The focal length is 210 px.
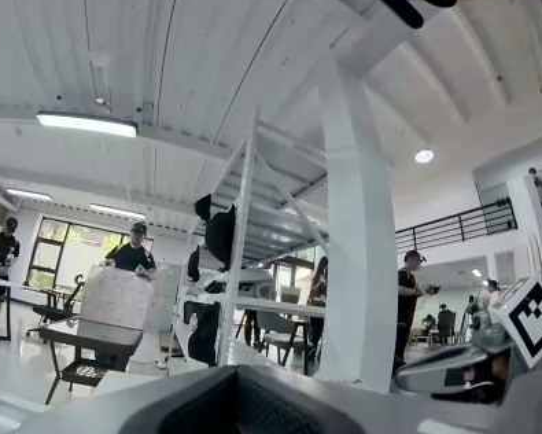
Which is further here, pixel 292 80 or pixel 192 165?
pixel 192 165

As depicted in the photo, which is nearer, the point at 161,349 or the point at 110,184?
the point at 161,349

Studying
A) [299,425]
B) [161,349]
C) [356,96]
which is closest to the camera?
[299,425]

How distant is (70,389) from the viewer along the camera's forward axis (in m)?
0.864

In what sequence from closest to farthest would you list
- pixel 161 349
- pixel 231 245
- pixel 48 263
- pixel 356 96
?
pixel 231 245 → pixel 356 96 → pixel 161 349 → pixel 48 263

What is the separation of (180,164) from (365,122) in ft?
8.827

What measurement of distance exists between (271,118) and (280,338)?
7.515 ft

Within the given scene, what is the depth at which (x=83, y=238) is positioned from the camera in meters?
3.838

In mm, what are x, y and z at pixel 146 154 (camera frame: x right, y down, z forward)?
(-1827, -1022, 2811)

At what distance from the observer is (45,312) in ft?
5.628

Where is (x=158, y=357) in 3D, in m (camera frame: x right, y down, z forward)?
(-1.681, 2.095, 2.350)

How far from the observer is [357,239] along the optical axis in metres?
0.859

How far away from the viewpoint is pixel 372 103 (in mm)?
2364

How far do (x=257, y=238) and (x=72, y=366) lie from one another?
168.5 cm

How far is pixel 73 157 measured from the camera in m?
2.617

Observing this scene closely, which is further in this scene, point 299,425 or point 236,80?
point 236,80

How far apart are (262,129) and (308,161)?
362 millimetres

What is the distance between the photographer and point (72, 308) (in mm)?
2092

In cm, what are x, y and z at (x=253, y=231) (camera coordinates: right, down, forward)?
(-10.9, 8.6, 127.2)

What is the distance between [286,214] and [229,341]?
2.124 ft

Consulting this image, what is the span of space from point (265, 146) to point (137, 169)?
2938 millimetres

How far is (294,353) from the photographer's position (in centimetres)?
219.2

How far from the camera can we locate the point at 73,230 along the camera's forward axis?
12.424 ft
